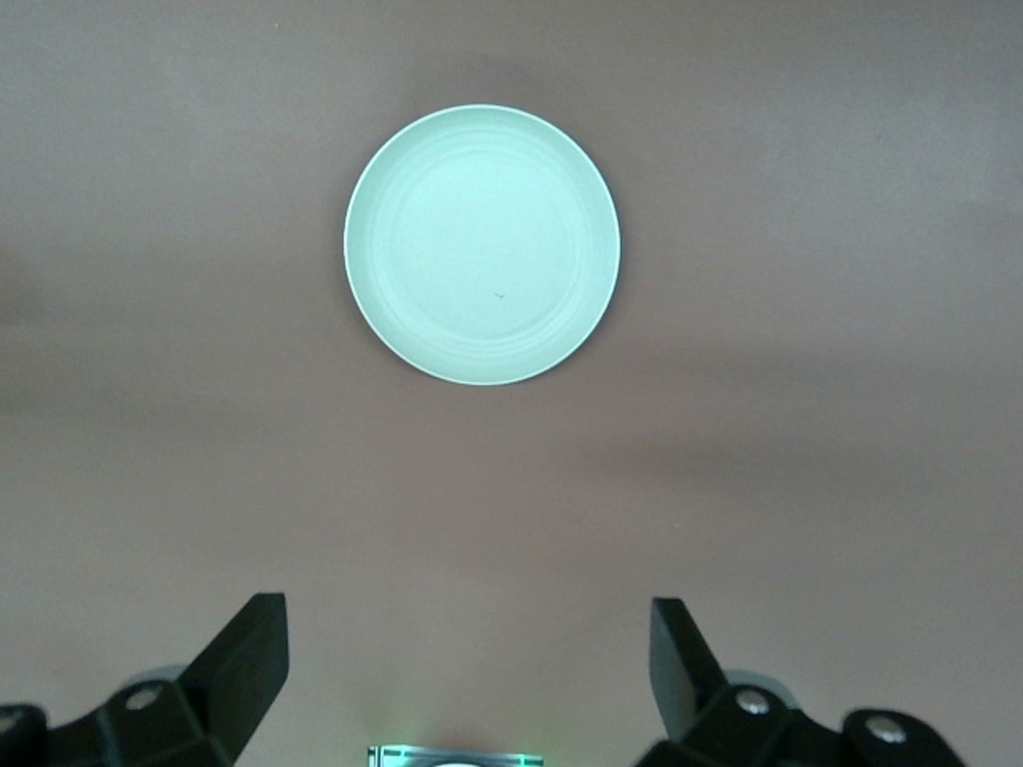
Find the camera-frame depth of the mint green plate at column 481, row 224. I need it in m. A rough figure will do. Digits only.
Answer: 0.52
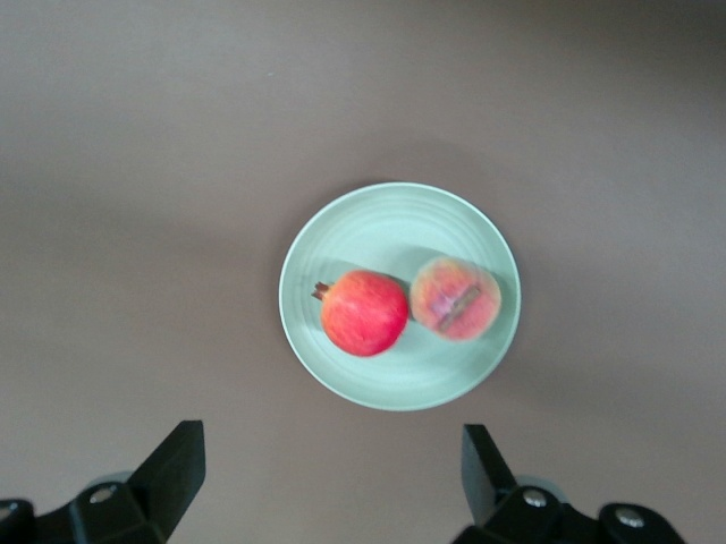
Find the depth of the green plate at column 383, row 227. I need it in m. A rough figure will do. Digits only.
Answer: 0.41
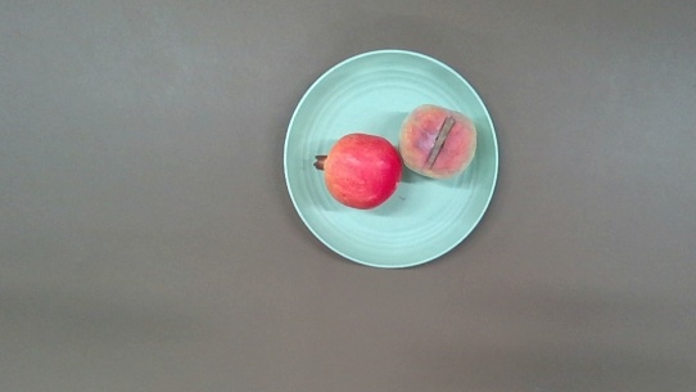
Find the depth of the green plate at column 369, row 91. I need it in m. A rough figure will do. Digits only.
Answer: 0.53
